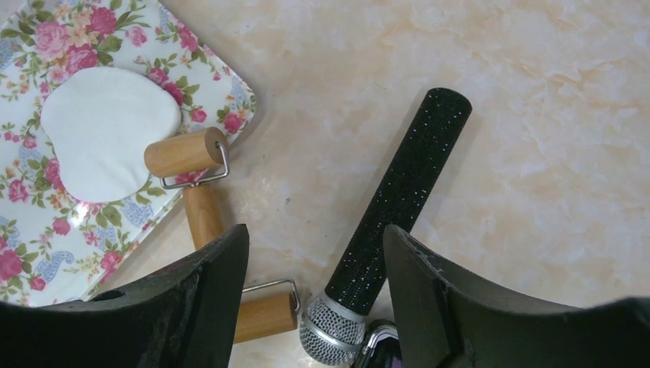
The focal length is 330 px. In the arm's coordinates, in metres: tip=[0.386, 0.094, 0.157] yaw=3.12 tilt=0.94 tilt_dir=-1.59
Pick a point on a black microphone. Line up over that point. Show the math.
Black microphone: pixel (333, 325)
Going straight down, the gripper lands at: (318, 220)
Error right in the picture ≈ 0.012 m
Error up in the picture ≈ -0.075 m
Picture right, in the arm's axes = (cos(yaw), sin(yaw)) = (cos(3.12), sin(3.12)) = (-1.000, 0.022)
Picture up, in the arm's axes = (-sin(yaw), cos(yaw)) = (-0.022, -1.000)
Move = error right × picture right + error up × picture up = 0.012 × (-1.000, 0.022) + (-0.075) × (-0.022, -1.000) = (-0.010, 0.075) m
Target = tip + move = (0.386, 0.094) + (-0.010, 0.075) = (0.376, 0.169) m
Length of the move = √((-0.010)² + 0.075²) = 0.076 m
Already lined up (within 0.02 m)? 0.076 ≥ 0.02, so no
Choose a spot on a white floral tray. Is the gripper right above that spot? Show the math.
White floral tray: pixel (68, 238)
Going straight down, the gripper lands at: (318, 220)
Error right in the picture ≈ -0.220 m
Error up in the picture ≈ -0.017 m
Picture right, in the arm's axes = (cos(yaw), sin(yaw)) = (cos(3.12), sin(3.12)) = (-1.000, 0.022)
Picture up, in the arm's axes = (-sin(yaw), cos(yaw)) = (-0.022, -1.000)
Move = error right × picture right + error up × picture up = -0.220 × (-1.000, 0.022) + (-0.017) × (-0.022, -1.000) = (0.220, 0.012) m
Target = tip + move = (0.386, 0.094) + (0.220, 0.012) = (0.606, 0.106) m
Length of the move = √(0.220² + 0.012²) = 0.220 m
Lined up (within 0.02 m)? 0.220 ≥ 0.02, so no
